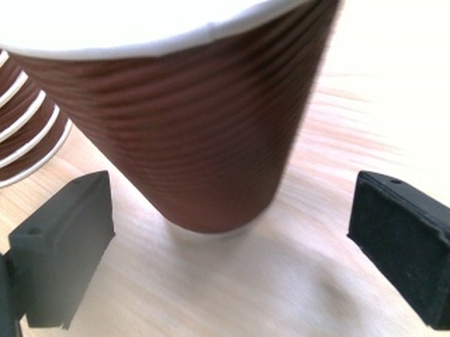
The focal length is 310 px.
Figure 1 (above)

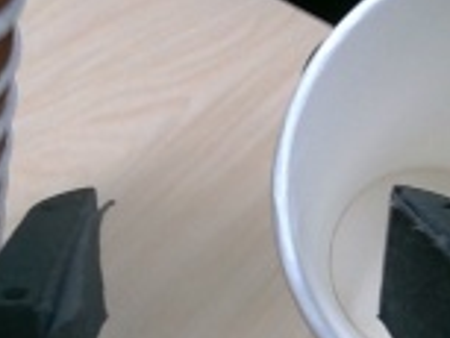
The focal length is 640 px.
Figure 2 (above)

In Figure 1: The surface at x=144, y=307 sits 4.9 inches from the camera.
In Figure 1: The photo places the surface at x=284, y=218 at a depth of 5.6 inches.
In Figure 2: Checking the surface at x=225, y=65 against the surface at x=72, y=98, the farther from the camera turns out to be the surface at x=225, y=65.
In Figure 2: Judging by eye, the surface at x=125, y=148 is 12.6 inches from the camera.
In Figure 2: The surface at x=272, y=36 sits 18.3 inches from the camera.
